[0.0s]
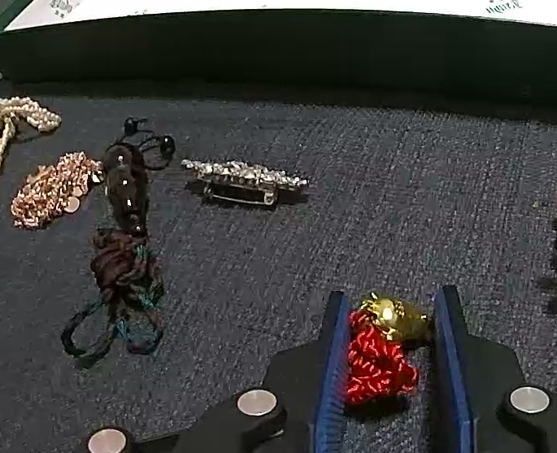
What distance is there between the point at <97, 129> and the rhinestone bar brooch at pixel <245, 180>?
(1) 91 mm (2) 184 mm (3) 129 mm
1
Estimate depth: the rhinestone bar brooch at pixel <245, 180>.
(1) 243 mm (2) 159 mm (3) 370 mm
2
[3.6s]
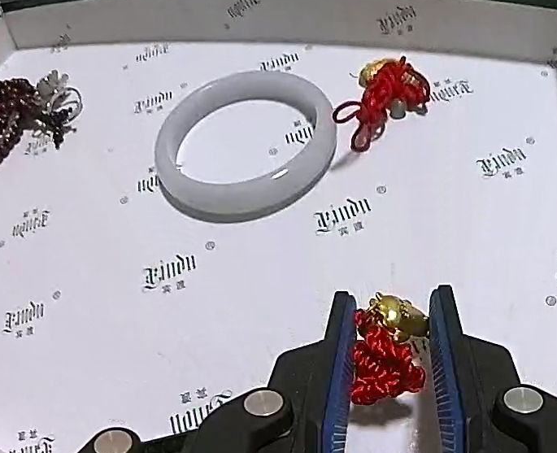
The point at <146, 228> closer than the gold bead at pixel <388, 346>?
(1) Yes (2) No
2
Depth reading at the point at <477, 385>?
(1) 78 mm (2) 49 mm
1
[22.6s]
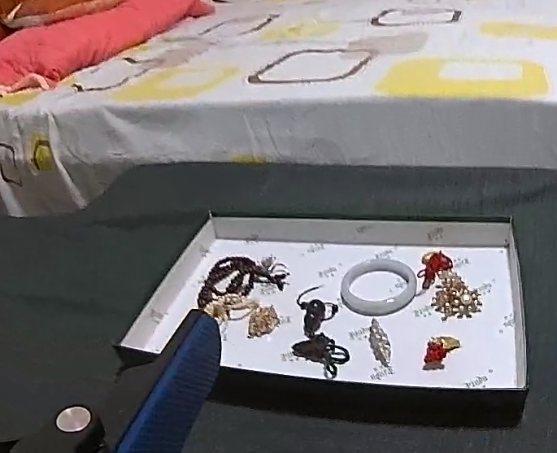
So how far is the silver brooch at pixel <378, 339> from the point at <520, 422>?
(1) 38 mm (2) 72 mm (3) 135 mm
3
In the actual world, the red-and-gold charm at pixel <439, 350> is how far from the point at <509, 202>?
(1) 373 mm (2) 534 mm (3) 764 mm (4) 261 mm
4
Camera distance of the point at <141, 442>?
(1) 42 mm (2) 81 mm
2
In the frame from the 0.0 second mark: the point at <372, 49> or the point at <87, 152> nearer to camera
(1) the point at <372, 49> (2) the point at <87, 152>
1
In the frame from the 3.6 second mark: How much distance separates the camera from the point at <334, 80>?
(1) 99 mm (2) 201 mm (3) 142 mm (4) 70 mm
2
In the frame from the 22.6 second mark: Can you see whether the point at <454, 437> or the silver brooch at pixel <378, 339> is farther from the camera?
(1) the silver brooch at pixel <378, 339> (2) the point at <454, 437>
1
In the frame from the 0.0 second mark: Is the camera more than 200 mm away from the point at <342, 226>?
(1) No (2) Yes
1
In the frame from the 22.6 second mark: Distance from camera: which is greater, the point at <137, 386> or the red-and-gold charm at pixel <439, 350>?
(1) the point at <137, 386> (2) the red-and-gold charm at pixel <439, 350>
2
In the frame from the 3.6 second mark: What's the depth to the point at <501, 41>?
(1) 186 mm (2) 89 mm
1
